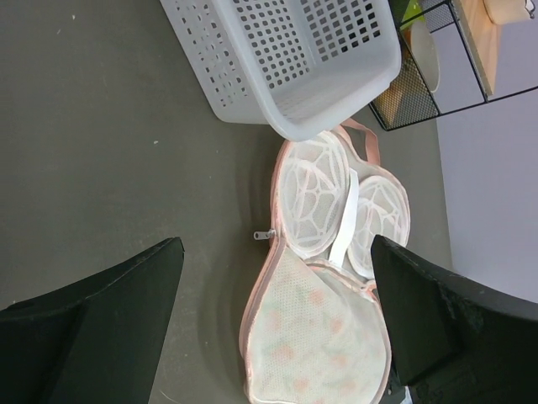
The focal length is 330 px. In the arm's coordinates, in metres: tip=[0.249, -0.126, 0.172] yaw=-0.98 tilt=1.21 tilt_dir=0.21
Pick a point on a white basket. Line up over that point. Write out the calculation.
White basket: pixel (314, 59)
Spot straight below the gripper: (138, 252)
Offset right in the image ≈ 0.206 m
Offset up in the image ≈ 0.257 m
Image right, in the arm's axes = (cos(yaw), sin(yaw)) = (cos(-0.98), sin(-0.98)) = (0.557, -0.830)
Image up, in the arm's axes = (-sin(yaw), cos(yaw)) = (0.830, 0.557)
Move = offset right * image right + offset up * image up = 0.206 * (0.557, -0.830) + 0.257 * (0.830, 0.557) = (0.328, -0.028) m
Target = tip + move = (0.249, -0.126) + (0.328, -0.028) = (0.577, -0.154) m
Distance to move = sqrt(0.328^2 + (-0.028)^2) = 0.329 m
Lined up before moving (within 0.02 m)? 0.329 >= 0.02, so no
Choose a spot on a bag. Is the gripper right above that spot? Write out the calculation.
Bag: pixel (314, 347)
Spot straight below the gripper: (138, 252)
Offset right in the image ≈ 0.189 m
Offset up in the image ≈ -0.098 m
Image right, in the arm's axes = (cos(yaw), sin(yaw)) = (cos(-0.98), sin(-0.98)) = (0.557, -0.830)
Image up, in the arm's axes = (-sin(yaw), cos(yaw)) = (0.830, 0.557)
Move = offset right * image right + offset up * image up = 0.189 * (0.557, -0.830) + (-0.098) * (0.830, 0.557) = (0.024, -0.211) m
Target = tip + move = (0.249, -0.126) + (0.024, -0.211) = (0.273, -0.337) m
Distance to move = sqrt(0.024^2 + (-0.211)^2) = 0.212 m
Lined up (within 0.02 m)? 0.212 >= 0.02, so no
